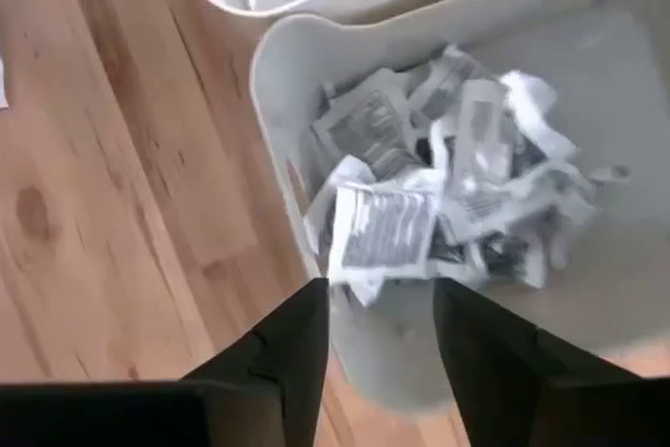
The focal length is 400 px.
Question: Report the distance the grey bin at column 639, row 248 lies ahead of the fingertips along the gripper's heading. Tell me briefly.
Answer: 0.087 m forward.

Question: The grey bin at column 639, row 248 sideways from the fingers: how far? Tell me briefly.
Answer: I'd say 0.136 m right.

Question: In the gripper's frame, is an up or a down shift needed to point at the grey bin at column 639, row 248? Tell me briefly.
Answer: It's down in the gripper's frame.

